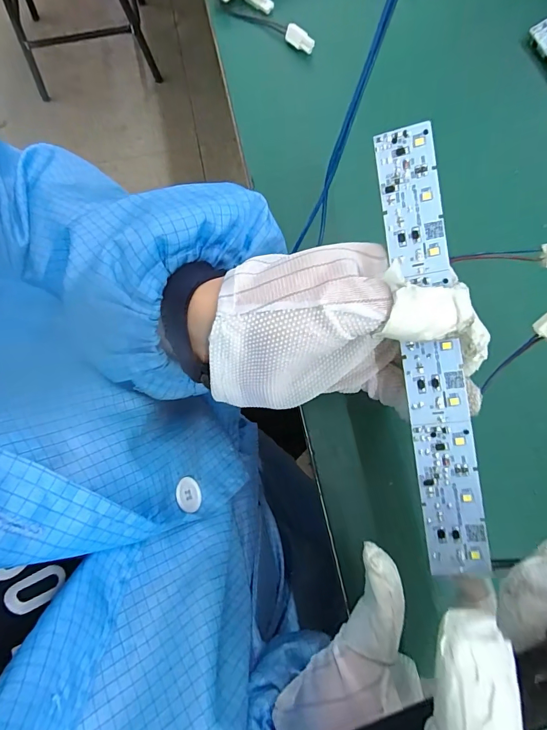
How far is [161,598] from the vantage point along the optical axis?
0.193m

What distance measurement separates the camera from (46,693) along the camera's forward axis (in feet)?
0.438

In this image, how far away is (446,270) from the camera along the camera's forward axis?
0.171m

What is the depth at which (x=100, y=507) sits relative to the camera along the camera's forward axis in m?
0.161

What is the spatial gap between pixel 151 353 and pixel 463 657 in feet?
0.545

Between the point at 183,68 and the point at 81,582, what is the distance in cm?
180.9

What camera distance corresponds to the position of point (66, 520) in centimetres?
15.3

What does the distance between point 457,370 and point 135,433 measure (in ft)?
0.516

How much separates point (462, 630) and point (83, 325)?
185mm

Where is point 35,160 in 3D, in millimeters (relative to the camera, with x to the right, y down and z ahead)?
(-161, -138, 270)

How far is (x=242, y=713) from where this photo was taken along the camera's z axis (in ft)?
0.555

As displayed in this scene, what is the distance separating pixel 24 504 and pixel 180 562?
93 millimetres

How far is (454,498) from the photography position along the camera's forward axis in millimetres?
170

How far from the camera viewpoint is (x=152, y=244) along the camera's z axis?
0.176 meters

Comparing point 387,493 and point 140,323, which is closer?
point 140,323

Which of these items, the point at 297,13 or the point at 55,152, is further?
the point at 297,13

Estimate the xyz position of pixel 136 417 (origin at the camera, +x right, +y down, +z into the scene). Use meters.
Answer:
(-0.073, 0.028, 0.213)

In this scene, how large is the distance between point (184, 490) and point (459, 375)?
0.514 ft

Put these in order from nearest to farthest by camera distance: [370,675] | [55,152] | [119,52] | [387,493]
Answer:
1. [370,675]
2. [387,493]
3. [55,152]
4. [119,52]

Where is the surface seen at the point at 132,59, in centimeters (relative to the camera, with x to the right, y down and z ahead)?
(-46.0, -99.6, 130.7)

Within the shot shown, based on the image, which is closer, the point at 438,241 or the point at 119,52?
the point at 438,241

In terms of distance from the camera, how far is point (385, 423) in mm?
236

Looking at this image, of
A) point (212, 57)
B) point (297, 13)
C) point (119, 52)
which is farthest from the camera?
point (212, 57)
